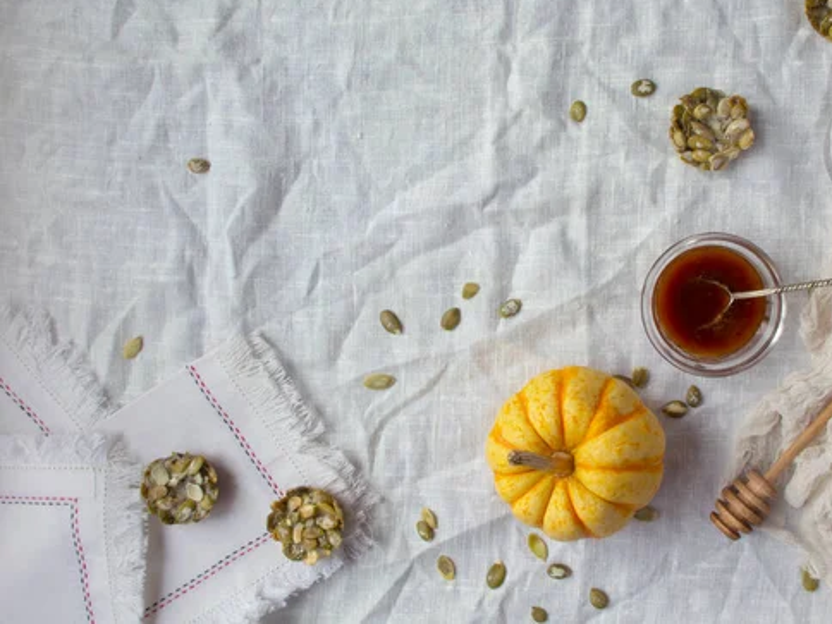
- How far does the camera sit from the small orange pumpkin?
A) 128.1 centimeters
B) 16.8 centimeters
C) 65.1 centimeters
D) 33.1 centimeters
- C
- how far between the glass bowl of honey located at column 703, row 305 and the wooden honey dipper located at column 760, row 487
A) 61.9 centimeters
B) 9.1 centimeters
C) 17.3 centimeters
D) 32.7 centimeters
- B
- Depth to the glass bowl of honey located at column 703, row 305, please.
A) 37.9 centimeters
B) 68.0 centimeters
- B
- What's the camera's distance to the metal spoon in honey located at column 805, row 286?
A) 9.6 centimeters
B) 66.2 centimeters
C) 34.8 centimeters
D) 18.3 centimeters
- B
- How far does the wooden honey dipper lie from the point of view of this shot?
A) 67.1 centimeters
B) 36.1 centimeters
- A
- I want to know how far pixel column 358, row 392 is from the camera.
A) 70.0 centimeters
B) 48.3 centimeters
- A
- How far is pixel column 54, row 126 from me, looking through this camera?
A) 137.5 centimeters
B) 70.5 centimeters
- B
